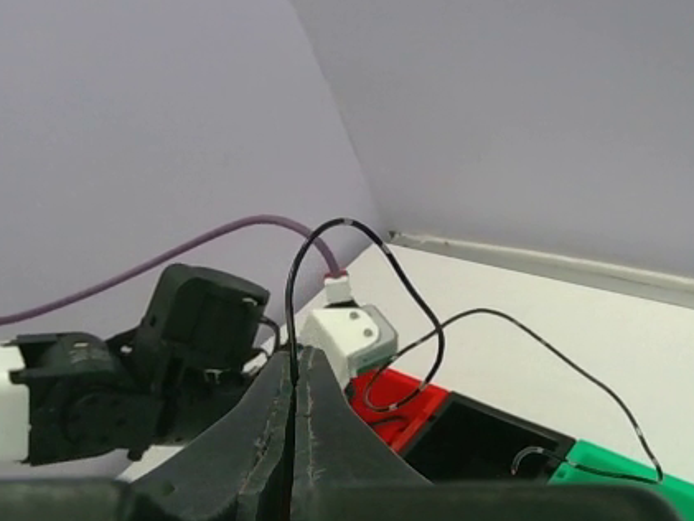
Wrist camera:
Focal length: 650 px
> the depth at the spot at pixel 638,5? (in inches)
Its depth is about 21.8 in.
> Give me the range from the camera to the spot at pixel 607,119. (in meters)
Roughly 0.643 m from the viewpoint.
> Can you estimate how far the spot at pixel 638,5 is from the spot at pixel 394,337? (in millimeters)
My estimate is 350 mm.
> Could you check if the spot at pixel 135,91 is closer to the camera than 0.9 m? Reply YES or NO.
YES
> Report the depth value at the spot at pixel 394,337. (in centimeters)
Estimated at 46.1 cm.
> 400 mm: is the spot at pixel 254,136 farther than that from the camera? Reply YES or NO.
YES
